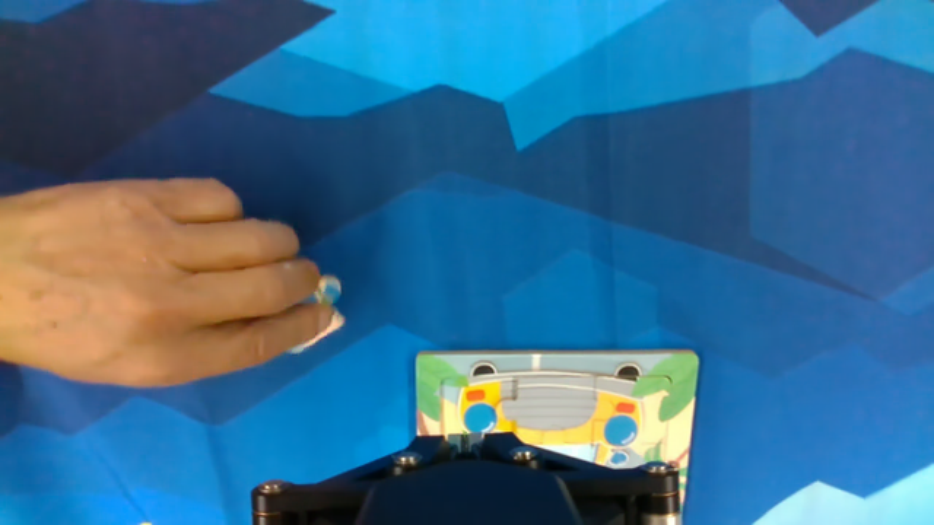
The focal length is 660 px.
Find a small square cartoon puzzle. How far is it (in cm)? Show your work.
Pixel: (594, 406)
Endpoints: (418, 396), (693, 425)
Span in the image = √((693 − 418)² + (425 − 396)²) = 277 px
Physical span ≈ 14.9 cm
Distance from the camera = focal length × physical span / span in the image = 660 × 14.9 / 277 = 35.5 cm
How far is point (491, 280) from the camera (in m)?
0.333
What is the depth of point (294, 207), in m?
0.319
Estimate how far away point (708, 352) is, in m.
0.348
